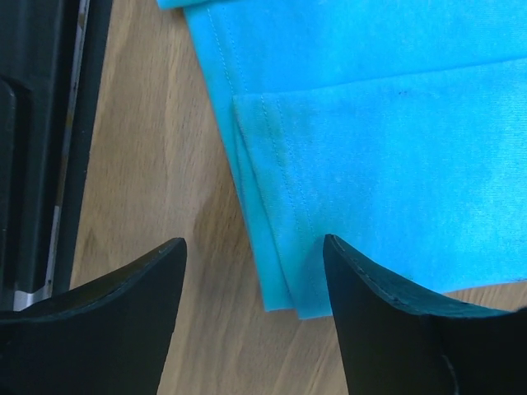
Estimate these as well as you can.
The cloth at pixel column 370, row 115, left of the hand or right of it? right
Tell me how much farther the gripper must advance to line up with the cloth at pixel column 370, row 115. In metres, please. 0.041
